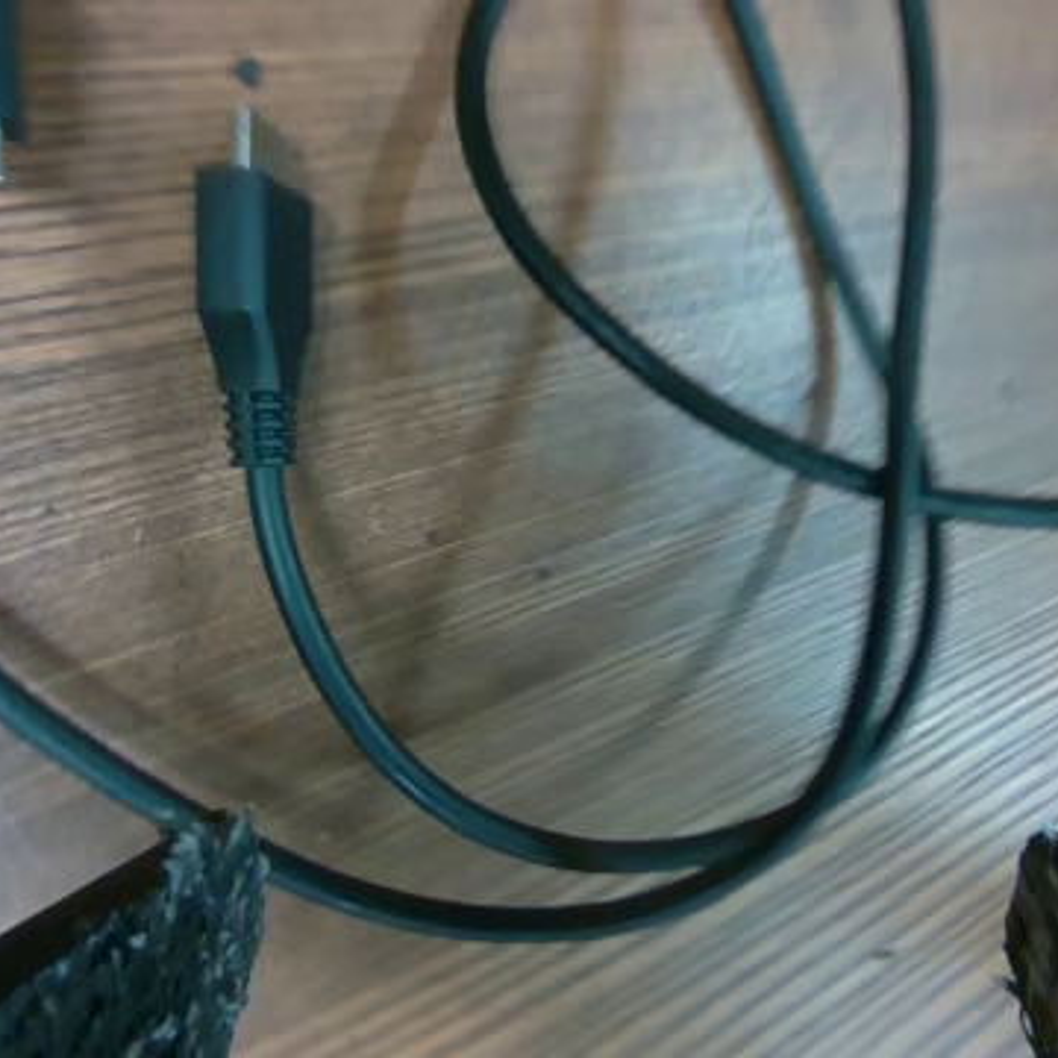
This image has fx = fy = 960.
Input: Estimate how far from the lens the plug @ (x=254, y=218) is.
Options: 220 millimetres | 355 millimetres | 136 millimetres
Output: 136 millimetres
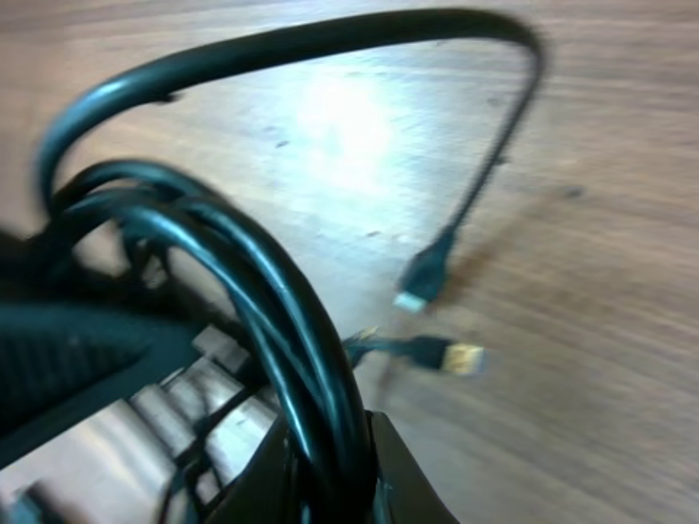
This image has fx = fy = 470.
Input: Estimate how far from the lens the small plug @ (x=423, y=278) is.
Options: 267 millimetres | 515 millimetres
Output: 267 millimetres
